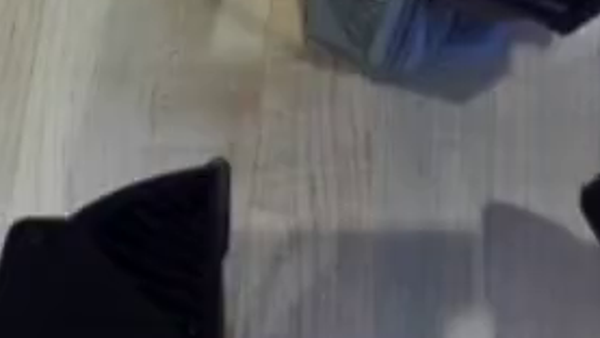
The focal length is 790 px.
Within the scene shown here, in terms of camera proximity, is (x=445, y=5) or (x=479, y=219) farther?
(x=479, y=219)

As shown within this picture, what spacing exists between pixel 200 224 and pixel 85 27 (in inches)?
7.17

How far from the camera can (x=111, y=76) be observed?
306 mm

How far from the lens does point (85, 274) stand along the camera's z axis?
0.453 ft

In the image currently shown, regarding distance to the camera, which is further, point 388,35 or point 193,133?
point 193,133

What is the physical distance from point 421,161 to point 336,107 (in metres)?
0.038

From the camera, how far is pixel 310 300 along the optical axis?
293mm

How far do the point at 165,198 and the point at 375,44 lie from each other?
13.5 cm

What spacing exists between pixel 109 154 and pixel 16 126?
0.039 metres

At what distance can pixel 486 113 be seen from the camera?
12.20 inches

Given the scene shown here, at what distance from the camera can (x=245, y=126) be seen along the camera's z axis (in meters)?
0.305

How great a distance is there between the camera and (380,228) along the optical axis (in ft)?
0.981

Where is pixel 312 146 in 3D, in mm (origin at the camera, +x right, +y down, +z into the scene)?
(5, -9, 304)

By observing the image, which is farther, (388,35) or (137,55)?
(137,55)

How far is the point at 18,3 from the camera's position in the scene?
1.019ft

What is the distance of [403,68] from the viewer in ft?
0.926

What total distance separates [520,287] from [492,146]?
53 mm

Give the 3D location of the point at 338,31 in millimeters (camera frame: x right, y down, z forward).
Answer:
(14, -51, 294)

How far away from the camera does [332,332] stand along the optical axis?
291 mm

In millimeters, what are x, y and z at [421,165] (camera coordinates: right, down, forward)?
(46, -1, 305)

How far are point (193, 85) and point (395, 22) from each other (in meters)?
0.086
